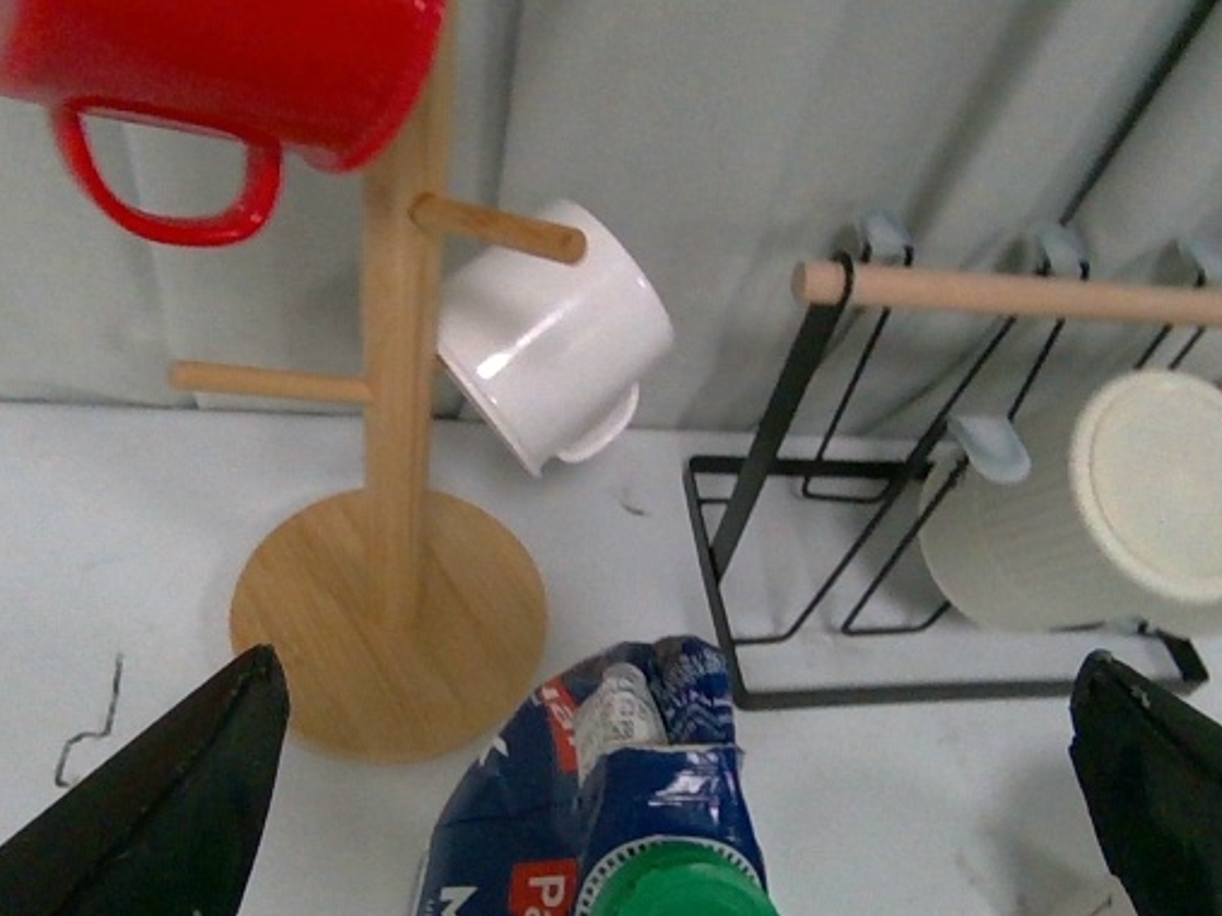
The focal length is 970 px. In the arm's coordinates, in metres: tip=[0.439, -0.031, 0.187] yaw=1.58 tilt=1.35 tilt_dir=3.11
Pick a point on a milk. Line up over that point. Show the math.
Milk: at (608, 878)
Going straight down, the gripper lands at: (553, 900)
Error right in the image ≈ 0.007 m
Error up in the image ≈ 0.001 m
Image right, in the arm's axes = (cos(yaw), sin(yaw)) = (cos(1.58), sin(1.58)) = (-0.009, 1.000)
Image up, in the arm's axes = (-sin(yaw), cos(yaw)) = (-1.000, -0.009)
Move = error right × image right + error up × image up = 0.007 × (-0.009, 1.000) + 0.001 × (-1.000, -0.009) = (-0.001, 0.007) m
Target = tip + move = (0.439, -0.031) + (-0.001, 0.007) = (0.438, -0.024) m
Length of the move = √((-0.001)² + 0.007²) = 0.007 m
Already lined up (within 0.02 m)? 0.007 < 0.02, so yes
